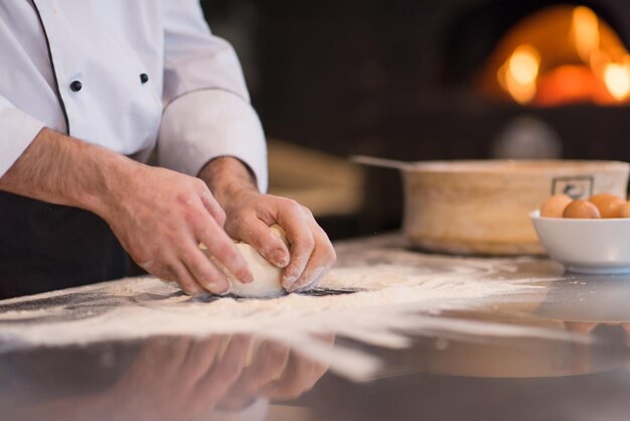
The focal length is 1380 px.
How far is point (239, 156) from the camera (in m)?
1.671
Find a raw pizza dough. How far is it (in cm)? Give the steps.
Location: (259, 271)
Opposite edges: (249, 297), (277, 225)
Size in the image = √((277 − 249)² + (297 − 225)²) = 77 px
Physical size ≈ 8.0 cm
Depth = focal length × physical size ÷ size in the image = 1380 × 8.0 ÷ 77 = 143.4 cm
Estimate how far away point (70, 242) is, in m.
1.662
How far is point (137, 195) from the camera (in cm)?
135.4
